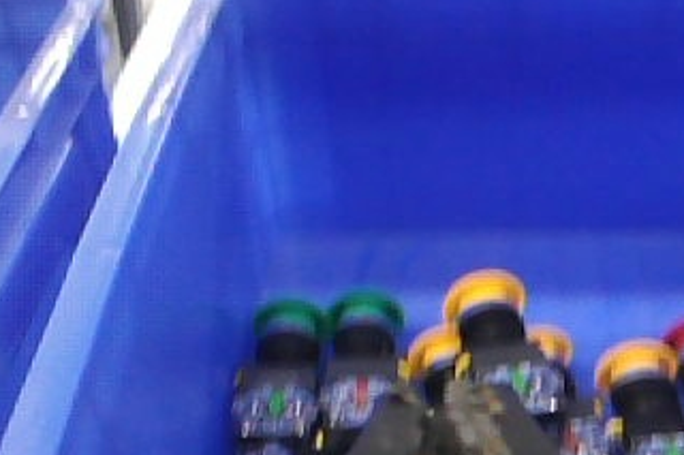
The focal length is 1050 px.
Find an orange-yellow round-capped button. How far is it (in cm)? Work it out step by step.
Position in the image: (484, 287)
Edges: (445, 298), (524, 288)
Size in pixels = √((524 − 445)² + (298 − 288)²) = 80 px
Real size ≈ 3.5 cm
Distance = focal length × real size / size in pixels = 1050 × 3.5 / 80 = 45.9 cm
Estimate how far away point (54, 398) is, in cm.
28.8
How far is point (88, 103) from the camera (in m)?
0.459
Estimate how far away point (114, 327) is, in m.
0.323
